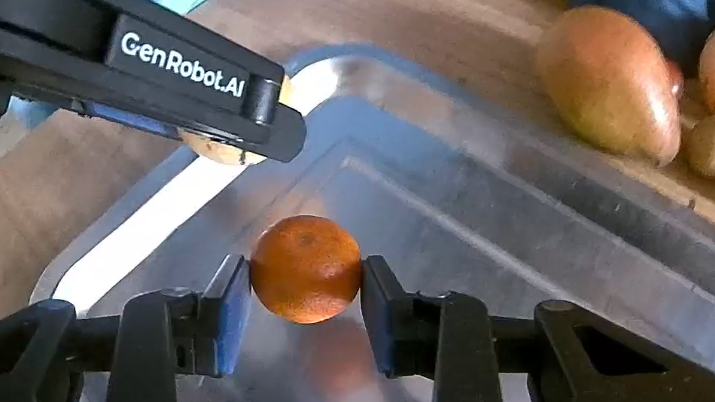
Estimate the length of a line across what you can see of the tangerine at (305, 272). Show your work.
Physical size: about 2.7 cm
Endpoints: (305, 214), (305, 323)
Size in the image = 323 - 214 = 109 px
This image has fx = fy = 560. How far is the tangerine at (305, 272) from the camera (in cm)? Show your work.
Distance = focal length * physical size / size in the image = 560 * 2.7 / 109 = 13.9 cm
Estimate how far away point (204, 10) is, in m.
0.338
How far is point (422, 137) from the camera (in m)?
0.240
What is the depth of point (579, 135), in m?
0.224
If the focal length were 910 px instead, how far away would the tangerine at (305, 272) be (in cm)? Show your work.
Distance = focal length * physical size / size in the image = 910 * 2.7 / 109 = 22.5 cm
